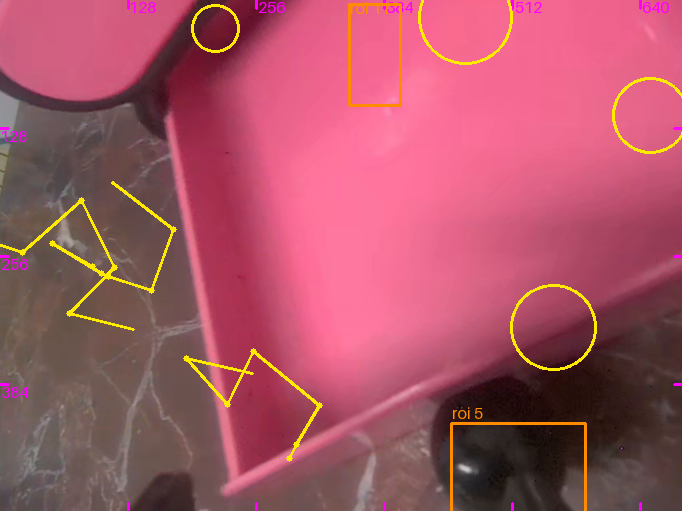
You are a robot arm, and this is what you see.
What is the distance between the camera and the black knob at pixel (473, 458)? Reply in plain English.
It's about 5.0 inches away.
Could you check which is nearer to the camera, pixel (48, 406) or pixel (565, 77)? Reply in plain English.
Pixel (565, 77), I think.
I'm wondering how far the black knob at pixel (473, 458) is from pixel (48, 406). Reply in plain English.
Close to 14.5 inches.
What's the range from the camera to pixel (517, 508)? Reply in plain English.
3.7 inches from the camera.
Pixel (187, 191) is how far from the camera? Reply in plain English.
8.4 inches.
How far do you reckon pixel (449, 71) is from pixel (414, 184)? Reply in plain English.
Roughly 1.4 inches.
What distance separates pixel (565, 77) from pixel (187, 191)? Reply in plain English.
About 5.5 inches, straight-line.
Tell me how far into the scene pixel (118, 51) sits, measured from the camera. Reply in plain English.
It's 7.4 inches away.
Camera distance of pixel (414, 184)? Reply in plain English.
Estimated at 6.9 inches.
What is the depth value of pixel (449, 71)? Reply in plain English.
Approximately 6.6 inches.
